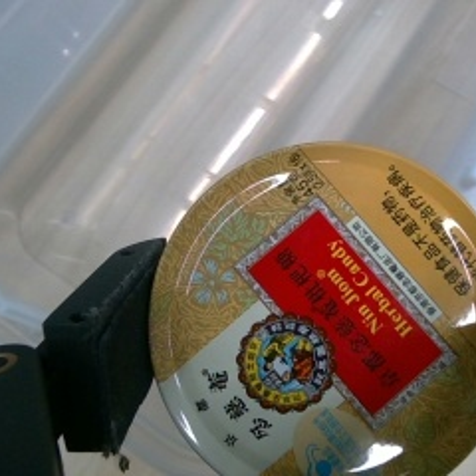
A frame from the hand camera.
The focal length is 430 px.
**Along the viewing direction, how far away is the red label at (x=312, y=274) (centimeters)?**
7.8

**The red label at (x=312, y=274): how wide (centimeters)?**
1.4

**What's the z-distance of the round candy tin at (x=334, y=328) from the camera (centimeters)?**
7.7

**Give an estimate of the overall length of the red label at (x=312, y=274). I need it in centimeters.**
3.4

